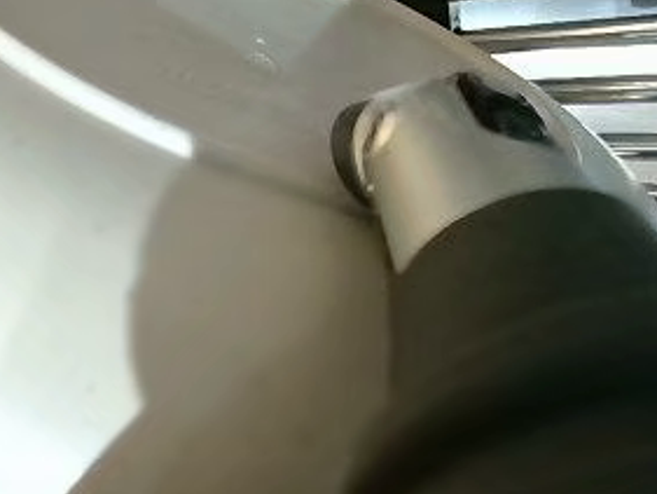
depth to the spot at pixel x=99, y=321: 3.2 inches
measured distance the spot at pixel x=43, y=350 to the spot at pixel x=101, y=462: 0.6 inches
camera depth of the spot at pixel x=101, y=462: 3.1 inches
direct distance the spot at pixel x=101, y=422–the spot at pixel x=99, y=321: 0.5 inches
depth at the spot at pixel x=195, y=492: 3.2 inches
